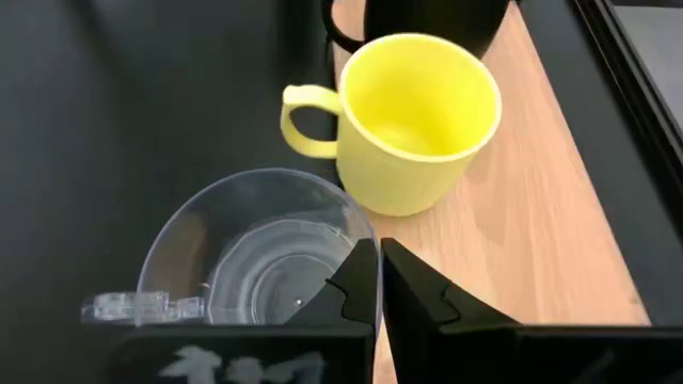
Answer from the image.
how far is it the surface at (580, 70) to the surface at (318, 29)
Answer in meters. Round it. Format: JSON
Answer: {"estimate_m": 0.30}
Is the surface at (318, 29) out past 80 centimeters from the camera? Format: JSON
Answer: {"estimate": false}
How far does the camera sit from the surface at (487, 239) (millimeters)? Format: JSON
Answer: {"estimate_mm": 251}
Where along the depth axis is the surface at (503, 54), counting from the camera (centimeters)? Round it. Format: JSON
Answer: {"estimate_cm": 33}
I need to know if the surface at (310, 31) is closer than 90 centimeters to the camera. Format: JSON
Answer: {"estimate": true}
